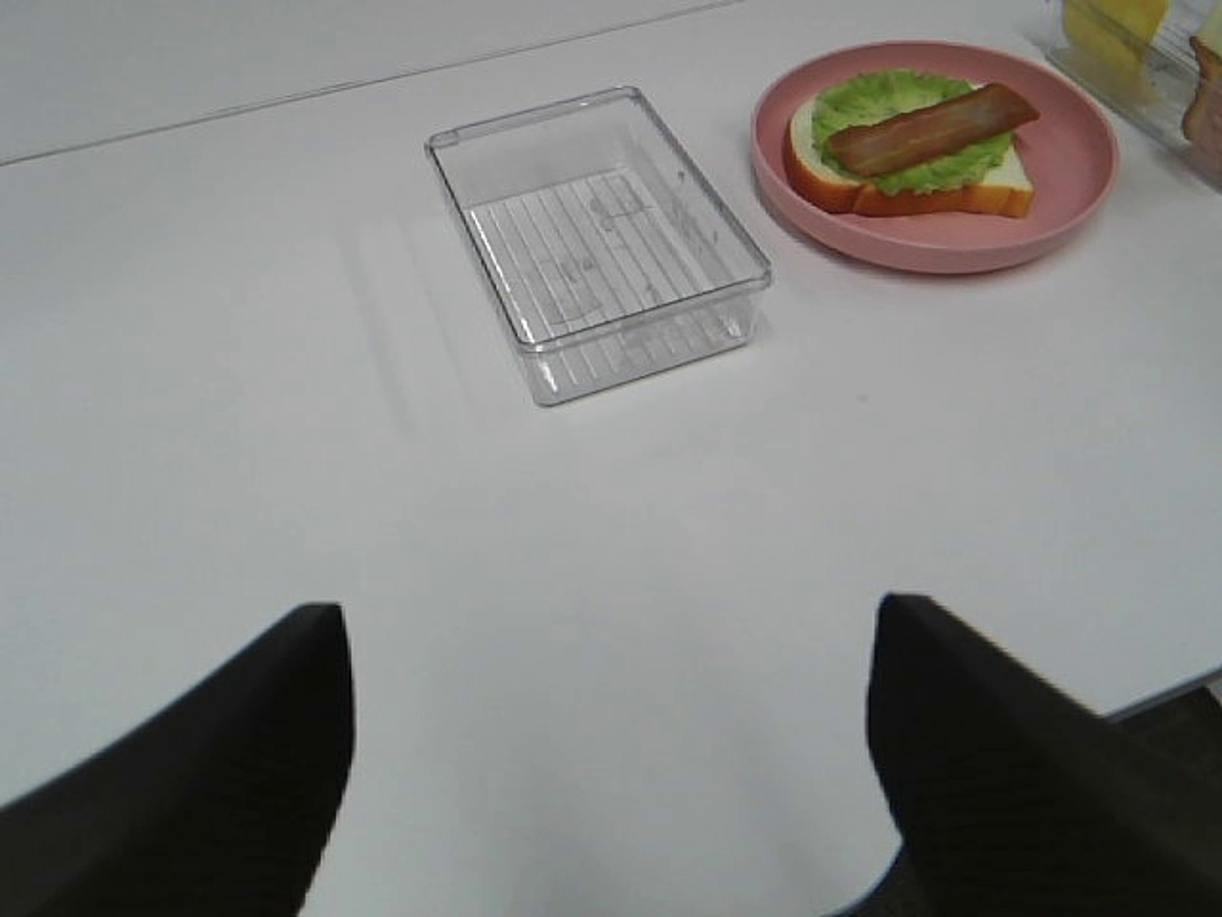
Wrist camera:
Dragging the lettuce to the right in the image: toward the centre or away from the centre? -> Away from the centre
To centre the lettuce by trimming the frame, which side should I trim, left or right? -> Left
